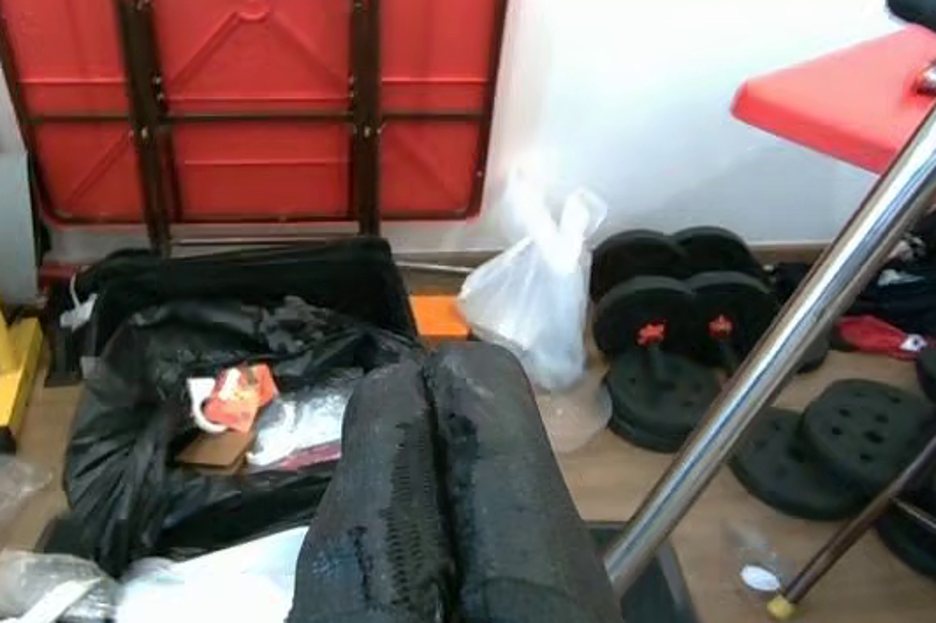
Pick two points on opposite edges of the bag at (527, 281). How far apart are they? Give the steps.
True span ≈ 22.0 cm
Edge pixels: (475, 270), (587, 294)
Apparent span = sqrt((587 - 475)^2 + (294 - 270)^2) = 115 px
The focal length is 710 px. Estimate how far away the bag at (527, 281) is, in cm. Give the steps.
Depth = focal length * true span / apparent span = 710 * 22.0 / 115 = 135.8 cm
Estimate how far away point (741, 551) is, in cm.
109.0
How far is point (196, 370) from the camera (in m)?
1.098
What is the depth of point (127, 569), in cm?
88.0
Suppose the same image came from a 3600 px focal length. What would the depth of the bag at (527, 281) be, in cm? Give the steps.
Depth = focal length * true span / apparent span = 3600 * 22.0 / 115 = 688.7 cm
